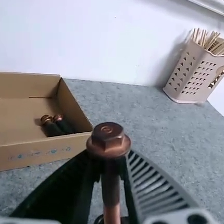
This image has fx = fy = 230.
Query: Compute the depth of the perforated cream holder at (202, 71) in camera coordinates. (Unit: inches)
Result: Approx. 23.0 inches.
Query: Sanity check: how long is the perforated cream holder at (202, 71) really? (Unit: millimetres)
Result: Approx. 193 millimetres.
